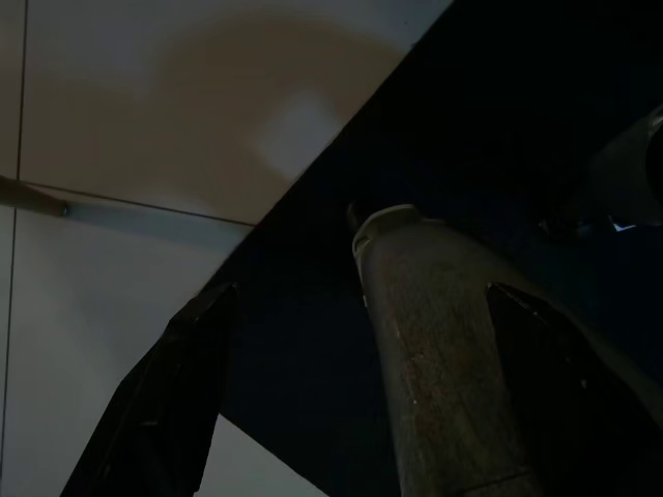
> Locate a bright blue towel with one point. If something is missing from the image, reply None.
None
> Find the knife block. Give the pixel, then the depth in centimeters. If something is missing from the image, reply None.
None
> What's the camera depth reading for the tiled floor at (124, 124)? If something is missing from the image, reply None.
39.8 cm
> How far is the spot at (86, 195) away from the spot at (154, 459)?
40.9 cm
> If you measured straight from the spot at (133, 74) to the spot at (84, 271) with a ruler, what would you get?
19.7 cm
